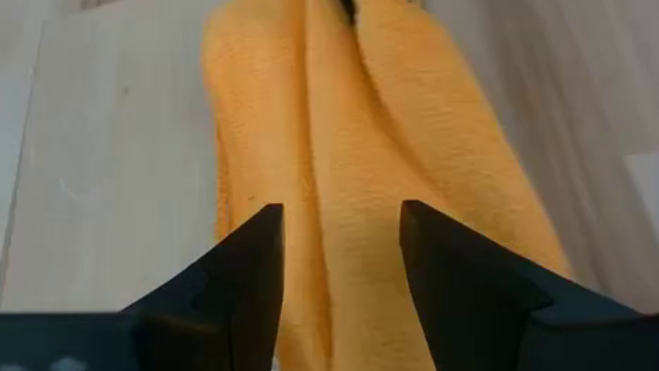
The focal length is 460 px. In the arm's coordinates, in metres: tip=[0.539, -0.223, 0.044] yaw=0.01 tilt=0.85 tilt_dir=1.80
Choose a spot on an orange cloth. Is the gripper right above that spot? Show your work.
Orange cloth: pixel (357, 124)
Spot straight below the gripper: (349, 240)
Gap right in the picture: about 0.004 m
Gap up in the picture: about 0.032 m
Picture right, in the arm's axes = (cos(yaw), sin(yaw)) = (cos(0.01), sin(0.01)) = (1.000, 0.010)
Picture up, in the arm's axes = (-sin(yaw), cos(yaw)) = (-0.010, 1.000)
Move = gap right * picture right + gap up * picture up = 0.004 * (1.000, 0.010) + 0.032 * (-0.010, 1.000) = (0.004, 0.032) m
New position = tip + move = (0.539, -0.223) + (0.004, 0.032) = (0.543, -0.191) m
Distance to move = sqrt(0.004^2 + 0.032^2) = 0.032 m
Lined up (within 0.02 m)? 0.032 >= 0.02, so no
